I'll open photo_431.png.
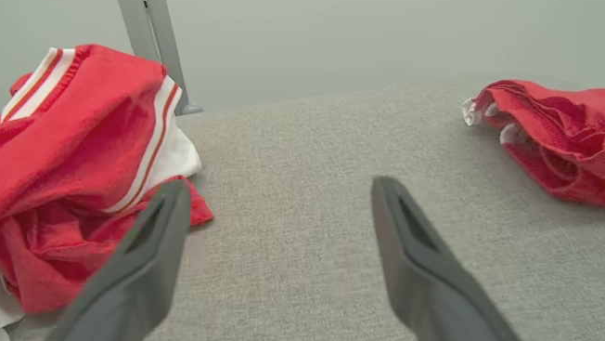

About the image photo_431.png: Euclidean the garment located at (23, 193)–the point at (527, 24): 84.2 cm
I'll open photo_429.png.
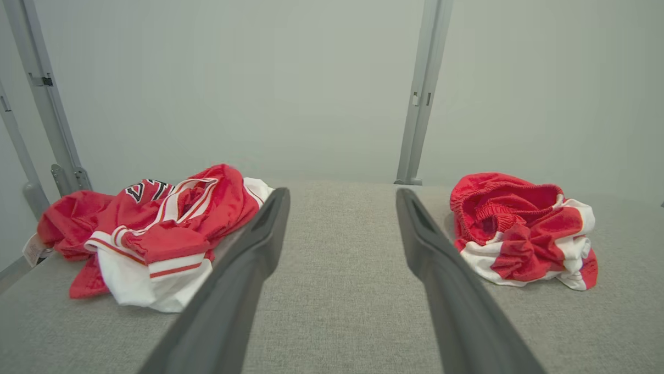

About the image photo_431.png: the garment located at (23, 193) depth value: 21.8 cm
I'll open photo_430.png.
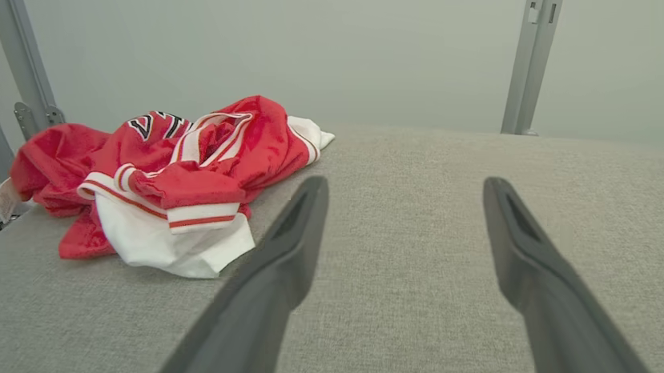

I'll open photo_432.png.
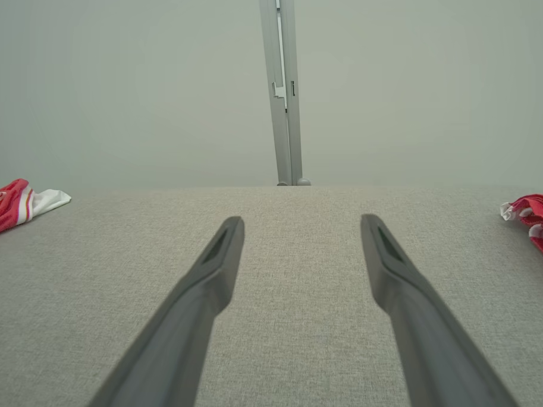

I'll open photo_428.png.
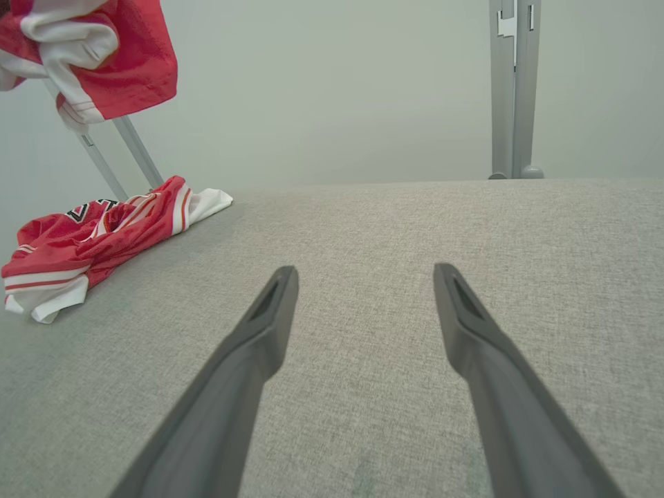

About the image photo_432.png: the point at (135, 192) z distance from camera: 54.5 cm
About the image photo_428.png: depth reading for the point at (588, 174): 58.2 cm
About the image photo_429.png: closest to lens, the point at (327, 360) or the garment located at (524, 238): the point at (327, 360)
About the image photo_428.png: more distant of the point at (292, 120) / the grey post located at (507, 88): the point at (292, 120)
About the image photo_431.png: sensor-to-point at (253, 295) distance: 25.6 cm
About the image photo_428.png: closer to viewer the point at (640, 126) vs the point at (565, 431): the point at (565, 431)
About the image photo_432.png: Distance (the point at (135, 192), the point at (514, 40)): 84.7 cm
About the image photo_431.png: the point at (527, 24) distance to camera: 81.7 cm
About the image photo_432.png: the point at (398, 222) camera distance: 36.3 cm
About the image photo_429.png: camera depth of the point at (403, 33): 67.0 cm
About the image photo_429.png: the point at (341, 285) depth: 27.9 cm
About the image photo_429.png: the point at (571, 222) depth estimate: 28.0 cm
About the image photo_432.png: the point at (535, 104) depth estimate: 63.4 cm
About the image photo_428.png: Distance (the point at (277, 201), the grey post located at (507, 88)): 44.2 cm
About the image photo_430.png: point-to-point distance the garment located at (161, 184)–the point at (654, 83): 90.0 cm
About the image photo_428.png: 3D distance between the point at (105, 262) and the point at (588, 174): 75.4 cm
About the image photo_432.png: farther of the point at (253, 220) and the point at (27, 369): the point at (253, 220)
